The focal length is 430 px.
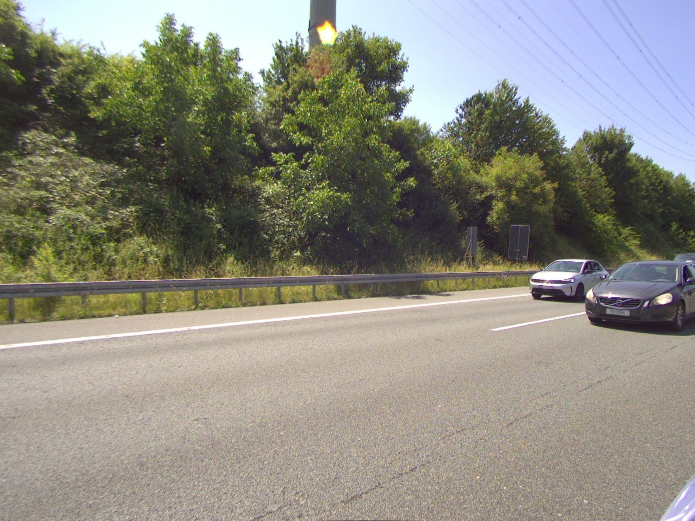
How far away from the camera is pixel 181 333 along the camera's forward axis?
8289mm

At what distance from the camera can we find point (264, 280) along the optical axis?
13.7m

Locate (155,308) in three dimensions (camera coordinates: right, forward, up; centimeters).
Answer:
(-498, 1150, -120)

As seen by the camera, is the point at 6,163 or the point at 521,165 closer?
the point at 6,163

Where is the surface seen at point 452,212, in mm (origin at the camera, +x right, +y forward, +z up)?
(6586, 26671, 2891)

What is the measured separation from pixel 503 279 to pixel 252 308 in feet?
48.7

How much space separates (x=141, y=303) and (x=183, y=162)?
9.23 meters

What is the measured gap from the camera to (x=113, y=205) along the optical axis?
1567cm

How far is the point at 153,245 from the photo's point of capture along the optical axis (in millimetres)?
14705

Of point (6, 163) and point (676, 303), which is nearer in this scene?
point (676, 303)

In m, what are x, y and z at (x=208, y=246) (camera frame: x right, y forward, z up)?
(-5.17, 16.33, 0.49)

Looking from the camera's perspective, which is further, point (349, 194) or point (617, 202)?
point (617, 202)

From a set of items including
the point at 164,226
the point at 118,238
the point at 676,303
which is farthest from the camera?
the point at 164,226

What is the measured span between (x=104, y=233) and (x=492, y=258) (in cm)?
2228

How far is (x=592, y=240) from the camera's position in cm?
4294

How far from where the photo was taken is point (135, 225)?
50.5ft

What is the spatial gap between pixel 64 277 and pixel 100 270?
108 centimetres

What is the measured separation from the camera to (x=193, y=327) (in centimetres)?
887

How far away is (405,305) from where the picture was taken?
41.7 feet

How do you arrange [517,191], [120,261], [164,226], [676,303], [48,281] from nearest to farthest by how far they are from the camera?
[676,303]
[48,281]
[120,261]
[164,226]
[517,191]

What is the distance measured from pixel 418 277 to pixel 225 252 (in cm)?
780

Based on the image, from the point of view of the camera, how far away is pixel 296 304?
12980 mm

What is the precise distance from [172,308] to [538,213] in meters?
25.0
